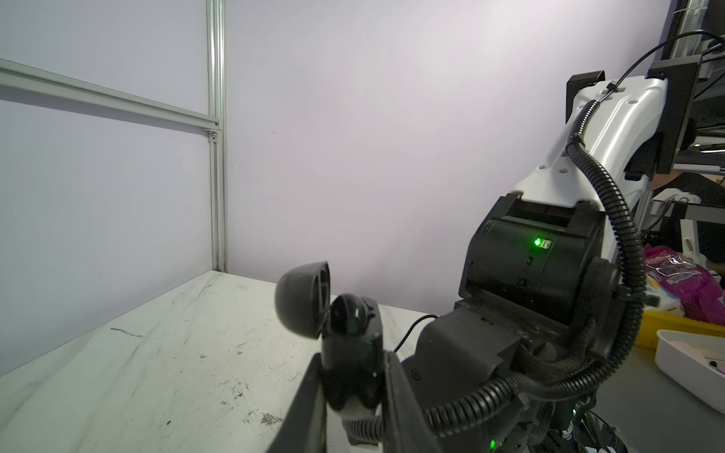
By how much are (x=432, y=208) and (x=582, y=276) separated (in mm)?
522

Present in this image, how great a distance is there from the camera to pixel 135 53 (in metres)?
0.493

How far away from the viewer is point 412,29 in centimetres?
59.2

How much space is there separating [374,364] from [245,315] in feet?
1.798

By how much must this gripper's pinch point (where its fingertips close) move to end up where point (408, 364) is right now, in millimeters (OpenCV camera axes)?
(33, 31, 64)

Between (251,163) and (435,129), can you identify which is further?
(251,163)

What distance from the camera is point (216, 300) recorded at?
1.939ft

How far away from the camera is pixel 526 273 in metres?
0.165

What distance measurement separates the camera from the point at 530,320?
6.38 inches

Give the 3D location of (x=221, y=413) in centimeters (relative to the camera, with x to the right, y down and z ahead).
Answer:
(-17.8, 23.6, 33.9)

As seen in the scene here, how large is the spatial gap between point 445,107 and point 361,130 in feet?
0.681

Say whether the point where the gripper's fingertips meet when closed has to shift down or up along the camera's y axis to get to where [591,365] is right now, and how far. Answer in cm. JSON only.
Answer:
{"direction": "down", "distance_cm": 2.1}

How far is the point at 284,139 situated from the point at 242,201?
0.216 meters

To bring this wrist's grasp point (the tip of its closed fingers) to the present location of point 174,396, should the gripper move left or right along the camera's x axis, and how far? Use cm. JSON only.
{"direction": "left", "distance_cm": 25.0}

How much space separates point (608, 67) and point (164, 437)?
968 mm

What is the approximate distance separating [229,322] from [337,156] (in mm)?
441

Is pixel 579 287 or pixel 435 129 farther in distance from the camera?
pixel 435 129

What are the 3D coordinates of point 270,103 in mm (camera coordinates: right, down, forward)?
(-227, -300, 684)

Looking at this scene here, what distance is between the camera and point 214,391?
368mm

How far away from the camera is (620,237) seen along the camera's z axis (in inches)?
5.66

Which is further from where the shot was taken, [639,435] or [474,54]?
[474,54]

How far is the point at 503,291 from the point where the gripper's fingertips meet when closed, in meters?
0.134

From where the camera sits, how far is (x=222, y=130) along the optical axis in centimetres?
71.1

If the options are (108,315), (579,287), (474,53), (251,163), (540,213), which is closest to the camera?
(579,287)

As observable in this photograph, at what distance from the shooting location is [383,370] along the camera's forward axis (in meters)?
0.082

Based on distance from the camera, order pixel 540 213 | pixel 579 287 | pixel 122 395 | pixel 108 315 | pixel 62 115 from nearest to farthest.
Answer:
pixel 579 287
pixel 540 213
pixel 122 395
pixel 62 115
pixel 108 315

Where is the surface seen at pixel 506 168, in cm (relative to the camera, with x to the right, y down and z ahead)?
(36.2, -12.2, 61.3)
